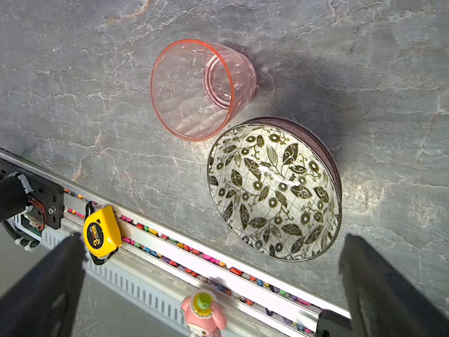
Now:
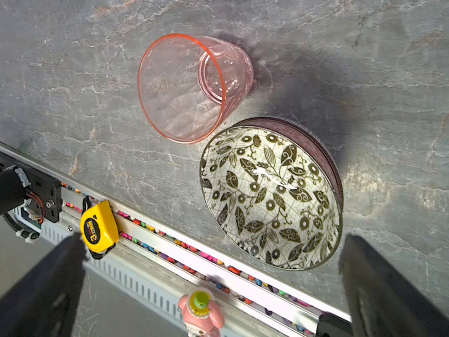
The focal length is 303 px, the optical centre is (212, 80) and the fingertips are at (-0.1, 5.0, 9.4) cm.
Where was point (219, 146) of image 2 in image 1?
[226, 145]
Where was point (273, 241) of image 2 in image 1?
[276, 236]
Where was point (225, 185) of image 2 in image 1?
[230, 183]
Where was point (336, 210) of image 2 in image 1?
[335, 201]
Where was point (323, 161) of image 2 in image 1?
[324, 157]
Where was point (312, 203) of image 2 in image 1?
[313, 199]
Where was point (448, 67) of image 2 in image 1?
[434, 72]
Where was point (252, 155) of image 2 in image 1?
[255, 155]
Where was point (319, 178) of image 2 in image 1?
[319, 175]
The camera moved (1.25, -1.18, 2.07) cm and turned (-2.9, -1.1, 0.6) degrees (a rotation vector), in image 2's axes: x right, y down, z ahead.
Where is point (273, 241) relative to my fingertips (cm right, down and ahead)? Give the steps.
Match in image 1: (276, 236)
Lens distortion: small
Without the rotation = (276, 236) rotated by (2.9, 1.1, -0.6) degrees = (282, 217)
Disparity in y = 217 − 241 = -24 px
Pixels from centre = 217 − 80 = 137 px
Depth = (focal length × move down − pixels from centre × move ahead) / disparity = (303 × (-1.18) − 137 × 2.07) / (-24) = (-357.54 − 283.59) / (-24) = -641.13 / (-24) = 26.7 cm
Right of the camera ≈ 5.4 cm
Down from the camera ≈ 13.3 cm
From the fingertips = (right, down, depth) − fingertips = (5.4, 13.3, 26.7) − (-0.1, 5.0, 9.4) = (5.5, 8.3, 17.3) cm
Would the fingertips close on that exact spot? no
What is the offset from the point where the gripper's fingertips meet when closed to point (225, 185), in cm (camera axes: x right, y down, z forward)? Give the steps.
Match in image 1: (230, 183)
Lens distortion: small
Without the rotation = (230, 183) rotated by (2.9, 1.1, -0.6) degrees = (237, 166)
Disparity in y = 166 − 185 = -19 px
Pixels from centre = 166 − 80 = 86 px
Depth = (focal length × move down − pixels from centre × move ahead) / disparity = (303 × (-1.18) − 86 × 2.07) / (-19) = (-357.54 − 178.02) / (-19) = -535.56 / (-19) = 28.2 cm
Right of the camera ≈ 1.2 cm
Down from the camera ≈ 9.2 cm
From the fingertips = (right, down, depth) − fingertips = (1.2, 9.2, 28.2) − (-0.1, 5.0, 9.4) = (1.3, 4.2, 18.8) cm
Would the fingertips close on that exact spot? no
